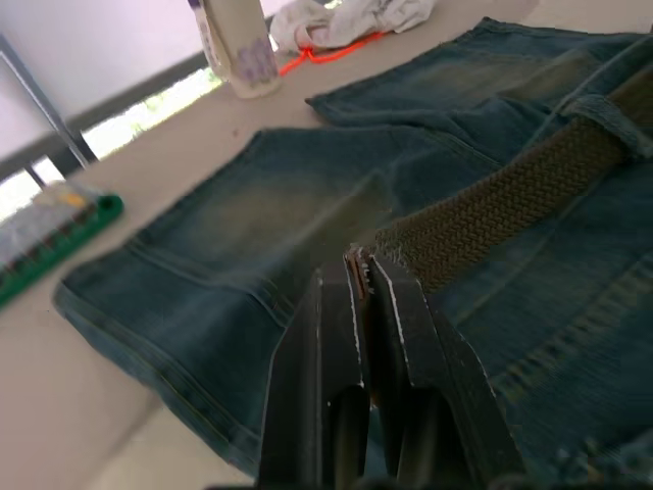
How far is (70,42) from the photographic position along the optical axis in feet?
2.000

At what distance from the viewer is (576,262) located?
20.3cm

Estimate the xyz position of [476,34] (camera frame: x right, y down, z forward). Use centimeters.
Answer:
(18.7, -25.9, 49.2)

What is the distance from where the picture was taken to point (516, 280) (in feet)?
0.668

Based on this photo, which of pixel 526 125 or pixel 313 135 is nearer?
pixel 526 125

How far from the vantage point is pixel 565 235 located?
214 millimetres

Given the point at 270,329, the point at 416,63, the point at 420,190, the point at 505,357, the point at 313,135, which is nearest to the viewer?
the point at 505,357

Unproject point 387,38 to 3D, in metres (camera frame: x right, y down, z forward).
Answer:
(0.091, -0.303, 0.590)

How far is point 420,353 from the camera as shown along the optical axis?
0.064 m

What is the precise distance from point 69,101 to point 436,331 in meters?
0.737

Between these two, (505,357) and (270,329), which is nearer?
(505,357)

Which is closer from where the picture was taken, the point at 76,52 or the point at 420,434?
the point at 420,434

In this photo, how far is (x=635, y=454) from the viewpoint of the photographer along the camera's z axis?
0.463 ft

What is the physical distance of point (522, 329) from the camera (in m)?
0.184

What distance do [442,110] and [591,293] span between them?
0.716ft

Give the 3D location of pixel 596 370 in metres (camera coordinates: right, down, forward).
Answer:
(0.112, 0.052, 0.164)

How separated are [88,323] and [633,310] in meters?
0.314

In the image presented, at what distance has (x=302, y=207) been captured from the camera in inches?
12.47

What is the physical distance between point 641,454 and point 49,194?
0.490 metres

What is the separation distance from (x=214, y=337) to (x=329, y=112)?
26.7cm

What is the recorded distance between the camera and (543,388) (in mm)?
165

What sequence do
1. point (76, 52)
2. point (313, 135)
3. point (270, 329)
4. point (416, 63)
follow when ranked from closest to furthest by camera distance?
point (270, 329) < point (313, 135) < point (416, 63) < point (76, 52)

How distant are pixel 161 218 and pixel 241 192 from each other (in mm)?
73
